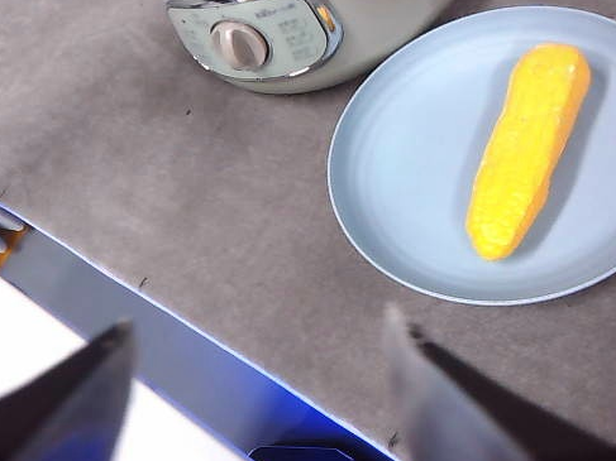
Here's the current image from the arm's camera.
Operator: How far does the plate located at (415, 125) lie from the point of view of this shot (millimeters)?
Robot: about 380 millimeters
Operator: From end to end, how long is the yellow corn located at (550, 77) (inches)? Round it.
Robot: about 5 inches
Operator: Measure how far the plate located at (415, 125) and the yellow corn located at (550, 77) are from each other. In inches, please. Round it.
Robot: about 3 inches
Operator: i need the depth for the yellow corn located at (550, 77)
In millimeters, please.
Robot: about 315 millimeters
